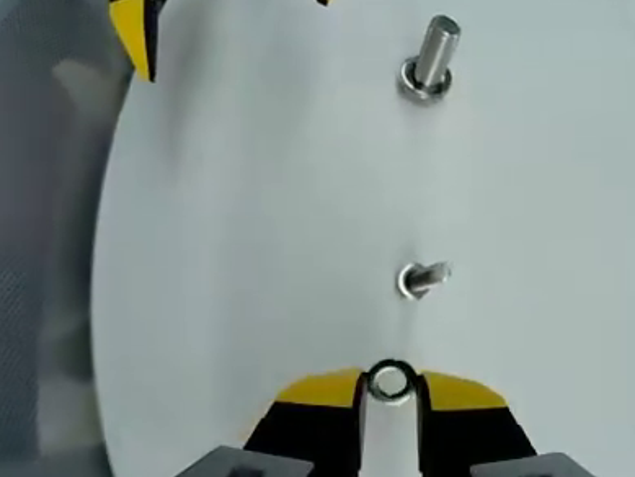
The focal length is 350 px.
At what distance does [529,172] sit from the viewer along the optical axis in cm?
20.4

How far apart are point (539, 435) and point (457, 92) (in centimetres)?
25.1

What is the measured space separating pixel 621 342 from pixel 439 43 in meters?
0.247

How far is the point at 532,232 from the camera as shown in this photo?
196 mm

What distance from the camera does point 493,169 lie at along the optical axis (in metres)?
0.206

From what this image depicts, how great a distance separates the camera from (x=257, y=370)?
19.3cm

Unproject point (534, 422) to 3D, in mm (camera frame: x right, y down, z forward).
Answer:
(136, 125, 171)

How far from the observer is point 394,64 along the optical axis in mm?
225

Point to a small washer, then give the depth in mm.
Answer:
(389, 386), 125 mm

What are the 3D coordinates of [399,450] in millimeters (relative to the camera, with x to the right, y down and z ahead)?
(43, 128, 177)

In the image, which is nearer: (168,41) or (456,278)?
(456,278)

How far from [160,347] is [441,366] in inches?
6.83

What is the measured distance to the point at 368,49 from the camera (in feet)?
0.753

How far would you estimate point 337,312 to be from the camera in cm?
19.6

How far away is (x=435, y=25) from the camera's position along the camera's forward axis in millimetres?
157

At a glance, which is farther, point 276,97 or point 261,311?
point 276,97

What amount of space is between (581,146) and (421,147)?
5.38 inches
